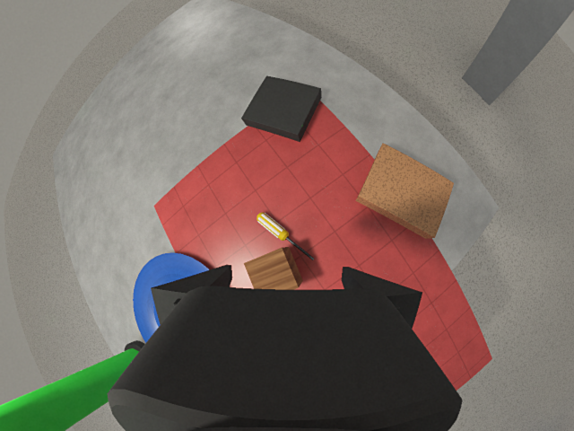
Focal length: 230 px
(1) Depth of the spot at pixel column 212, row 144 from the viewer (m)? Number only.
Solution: 0.367
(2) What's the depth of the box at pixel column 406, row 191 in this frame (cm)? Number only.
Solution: 26.9
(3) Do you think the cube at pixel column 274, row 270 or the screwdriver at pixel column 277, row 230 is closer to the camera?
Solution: cube
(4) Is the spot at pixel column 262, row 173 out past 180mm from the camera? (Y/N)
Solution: Y
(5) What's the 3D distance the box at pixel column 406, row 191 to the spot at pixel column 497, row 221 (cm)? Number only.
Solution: 99.8
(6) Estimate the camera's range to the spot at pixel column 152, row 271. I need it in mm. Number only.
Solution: 344
